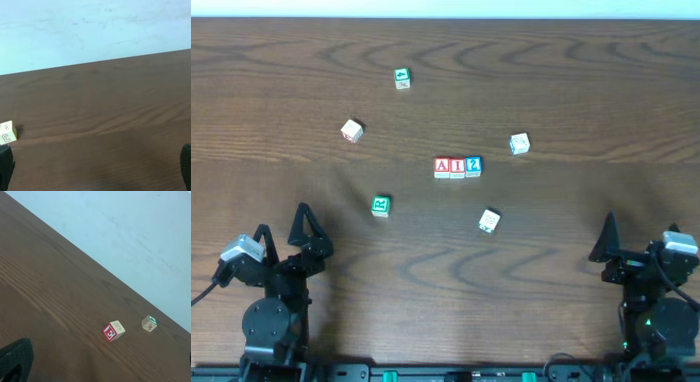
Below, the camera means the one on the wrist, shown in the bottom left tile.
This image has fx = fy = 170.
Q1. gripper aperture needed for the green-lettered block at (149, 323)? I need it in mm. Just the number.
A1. 41

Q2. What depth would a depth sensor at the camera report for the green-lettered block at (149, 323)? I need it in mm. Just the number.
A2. 471

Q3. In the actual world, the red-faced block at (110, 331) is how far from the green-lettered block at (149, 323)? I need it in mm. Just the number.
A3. 157

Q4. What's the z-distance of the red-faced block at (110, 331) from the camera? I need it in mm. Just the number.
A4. 357

